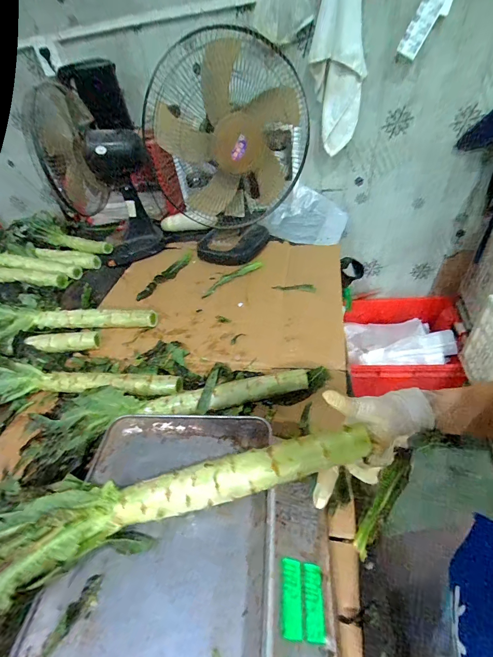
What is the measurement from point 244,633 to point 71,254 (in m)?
0.954

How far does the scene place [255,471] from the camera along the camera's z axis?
34.8 centimetres

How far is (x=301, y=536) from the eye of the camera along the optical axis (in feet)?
1.308

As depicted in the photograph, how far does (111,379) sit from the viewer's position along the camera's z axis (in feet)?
2.045

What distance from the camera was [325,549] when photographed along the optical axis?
40.5 centimetres

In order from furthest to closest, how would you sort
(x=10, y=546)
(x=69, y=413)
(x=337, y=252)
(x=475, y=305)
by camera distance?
(x=475, y=305)
(x=337, y=252)
(x=69, y=413)
(x=10, y=546)

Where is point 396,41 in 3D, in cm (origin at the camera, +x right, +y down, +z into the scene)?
(27.0, -51.5, 56.7)

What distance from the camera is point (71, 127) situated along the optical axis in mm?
734

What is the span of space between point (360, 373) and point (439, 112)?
0.851 m

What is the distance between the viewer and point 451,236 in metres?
1.115

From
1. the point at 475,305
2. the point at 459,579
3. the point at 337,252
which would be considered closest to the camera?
the point at 459,579

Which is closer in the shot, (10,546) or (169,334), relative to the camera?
(10,546)

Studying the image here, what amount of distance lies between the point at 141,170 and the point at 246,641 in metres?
0.940

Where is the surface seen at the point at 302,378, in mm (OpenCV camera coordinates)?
(107, 95, 602)

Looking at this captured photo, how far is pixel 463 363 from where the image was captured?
1.133 meters

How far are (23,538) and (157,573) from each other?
14.1 cm

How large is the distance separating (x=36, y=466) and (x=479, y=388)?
0.678 meters

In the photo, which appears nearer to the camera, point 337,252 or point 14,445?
point 14,445

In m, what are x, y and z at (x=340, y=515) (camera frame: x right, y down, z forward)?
(0.136, 0.270, 0.456)

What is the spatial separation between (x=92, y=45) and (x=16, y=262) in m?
0.595

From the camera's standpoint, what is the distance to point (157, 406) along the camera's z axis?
0.566 m

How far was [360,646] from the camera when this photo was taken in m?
0.358

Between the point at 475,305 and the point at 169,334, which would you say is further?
the point at 475,305
